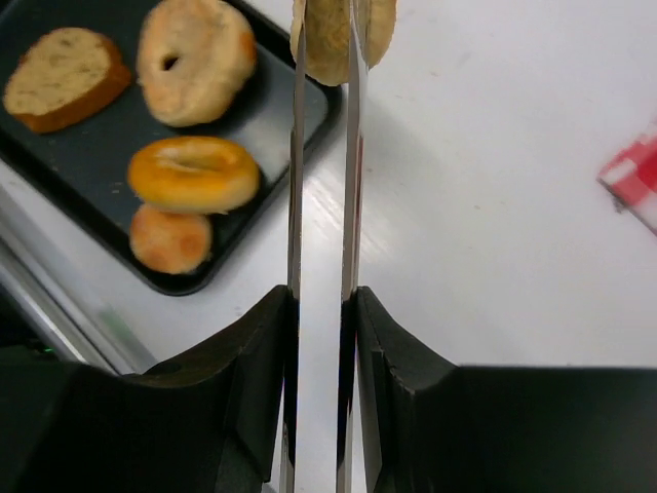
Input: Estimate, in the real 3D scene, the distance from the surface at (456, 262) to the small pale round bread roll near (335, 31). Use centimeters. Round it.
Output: 23 cm
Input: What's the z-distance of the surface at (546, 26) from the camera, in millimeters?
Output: 348 mm
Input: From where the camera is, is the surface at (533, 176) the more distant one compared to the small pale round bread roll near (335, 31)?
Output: yes
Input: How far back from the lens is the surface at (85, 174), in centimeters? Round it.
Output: 36 cm
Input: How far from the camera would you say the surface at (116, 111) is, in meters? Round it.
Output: 0.37 m
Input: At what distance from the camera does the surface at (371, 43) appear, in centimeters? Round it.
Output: 17 cm
